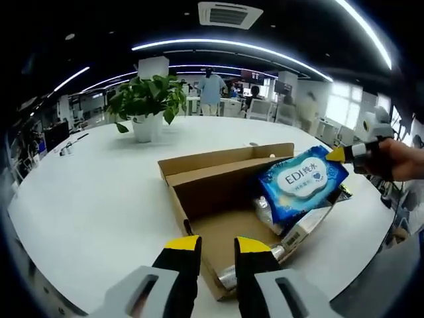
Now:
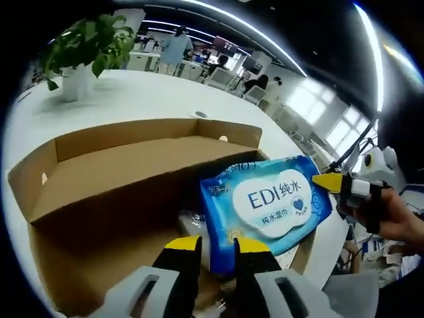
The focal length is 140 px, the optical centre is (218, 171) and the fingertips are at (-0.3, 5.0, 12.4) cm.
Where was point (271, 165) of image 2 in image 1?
[296, 159]
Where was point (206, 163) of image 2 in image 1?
[258, 166]
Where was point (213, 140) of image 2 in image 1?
[266, 158]
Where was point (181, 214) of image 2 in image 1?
[254, 198]
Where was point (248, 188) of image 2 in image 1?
[285, 174]
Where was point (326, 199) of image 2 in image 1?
[340, 167]
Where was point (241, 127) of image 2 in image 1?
[281, 145]
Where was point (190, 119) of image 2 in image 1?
[248, 147]
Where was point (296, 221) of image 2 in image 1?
[317, 185]
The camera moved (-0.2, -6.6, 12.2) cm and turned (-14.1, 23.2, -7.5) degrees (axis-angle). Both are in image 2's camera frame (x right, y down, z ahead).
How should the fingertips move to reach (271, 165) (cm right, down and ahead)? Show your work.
Same point in image 1: (296, 159)
Lens distortion: too large to triangulate
Depth ≈ 16.4 cm
Right of the camera ≈ 6.7 cm
Down from the camera ≈ -0.7 cm
From the fingertips = (right, down, depth) - fingertips = (6.7, -0.7, 16.4) - (-0.3, 5.0, 12.4) = (7.0, -5.7, 4.0) cm
Between the fingers? no
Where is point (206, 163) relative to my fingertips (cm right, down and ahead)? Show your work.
Same point in image 1: (258, 166)
Lens distortion: small
Corrected for the turn = (258, 166) rotated by (14.1, -23.2, 7.5) degrees = (203, 132)
Shift in y = 132 - 163 = -31 px
Pixels from centre = 132 - 171 = -39 px
Depth = (focal length * move down - pixels from centre * move ahead) / shift = (140 * (-6.6) - (-39) * 12.2) / (-31) = (-924 - (-475.8)) / (-31) = -448.2 / (-31) = 14.5 cm
Right of the camera = (x - centre x) * depth / focal length = (206 - 218) * 14.5 / 140 = -1.2 cm
Down from the camera = (y - centre y) * depth / focal length = (163 - 171) * 14.5 / 140 = -0.8 cm
From the fingertips = (right, down, depth) - fingertips = (-1.2, -0.8, 14.5) - (-0.3, 5.0, 12.4) = (-0.9, -5.8, 2.1) cm
Between the fingers? no
